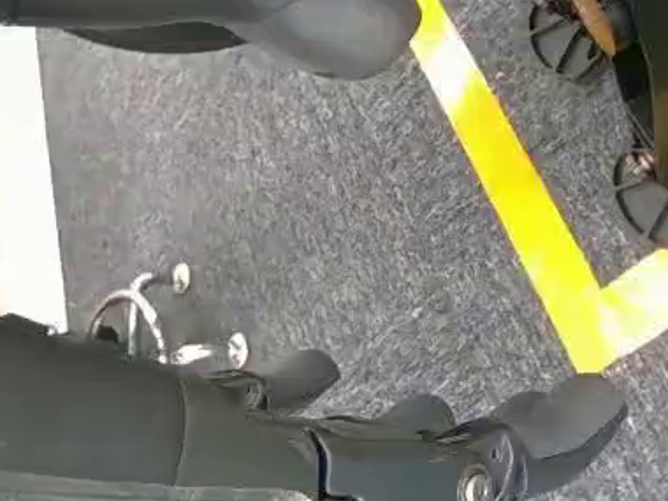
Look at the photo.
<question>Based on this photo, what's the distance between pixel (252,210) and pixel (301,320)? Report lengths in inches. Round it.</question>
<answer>about 9 inches</answer>
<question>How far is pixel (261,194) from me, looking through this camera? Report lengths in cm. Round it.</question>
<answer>about 123 centimeters</answer>
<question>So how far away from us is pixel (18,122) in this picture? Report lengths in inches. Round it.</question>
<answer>about 82 inches</answer>
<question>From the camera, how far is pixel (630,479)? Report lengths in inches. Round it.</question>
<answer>about 28 inches</answer>
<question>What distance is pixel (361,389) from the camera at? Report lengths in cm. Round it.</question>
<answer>about 101 centimeters</answer>
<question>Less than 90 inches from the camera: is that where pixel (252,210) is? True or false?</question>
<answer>true</answer>
